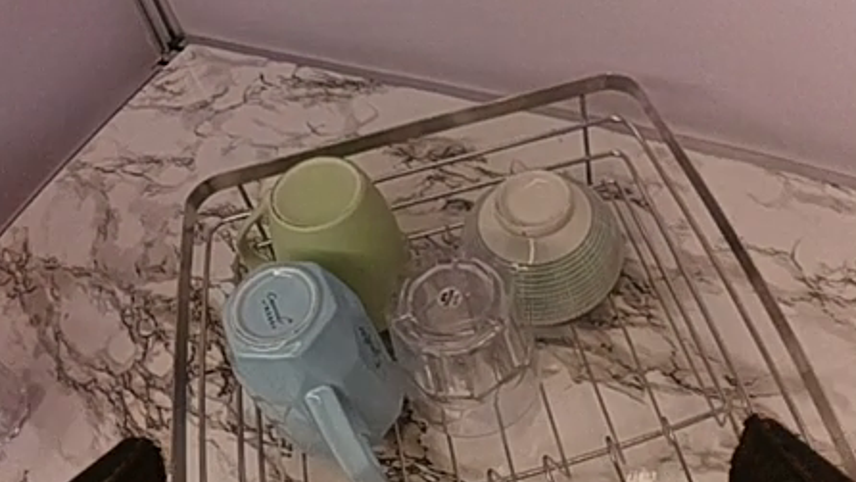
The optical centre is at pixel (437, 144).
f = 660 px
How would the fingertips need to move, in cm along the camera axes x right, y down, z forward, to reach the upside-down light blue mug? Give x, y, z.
(-6.4, 4.4, 20.0)
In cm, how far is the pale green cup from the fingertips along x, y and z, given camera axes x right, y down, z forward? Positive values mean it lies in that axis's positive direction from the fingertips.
(-6.0, -0.6, 26.2)
